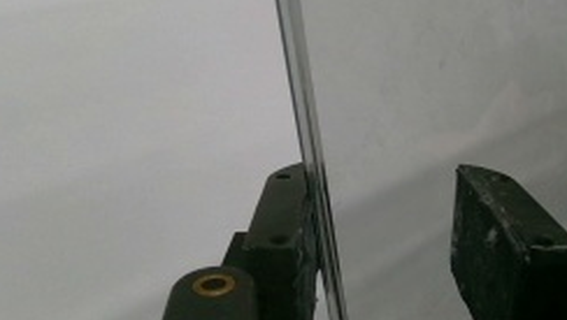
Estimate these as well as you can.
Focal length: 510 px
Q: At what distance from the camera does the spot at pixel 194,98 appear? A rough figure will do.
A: Roughly 0.20 metres from the viewpoint.
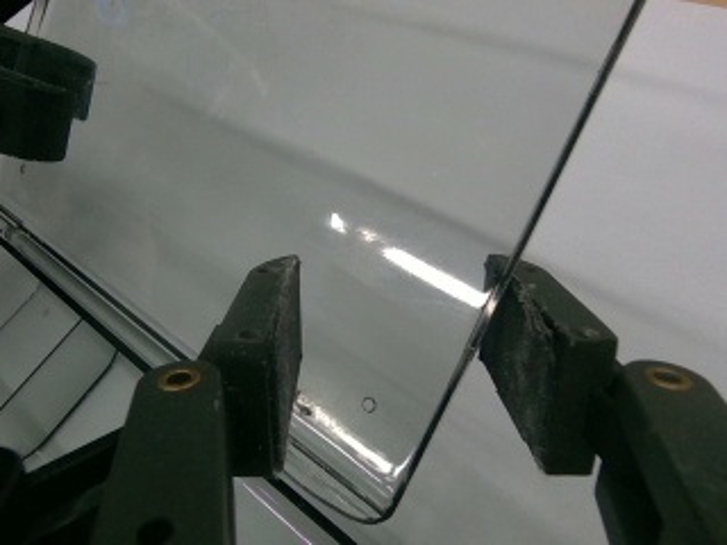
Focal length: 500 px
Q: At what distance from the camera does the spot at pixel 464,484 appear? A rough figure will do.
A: Roughly 0.14 metres from the viewpoint.
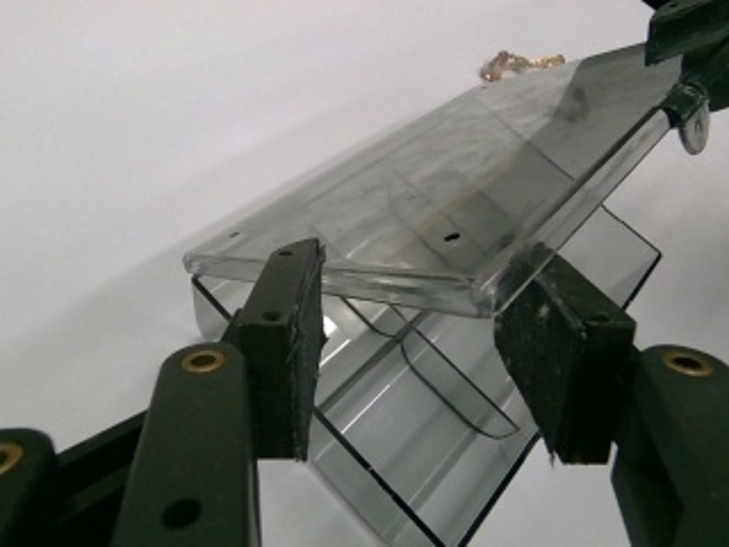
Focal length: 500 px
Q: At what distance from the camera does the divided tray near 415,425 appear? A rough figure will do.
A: Roughly 0.21 metres from the viewpoint.
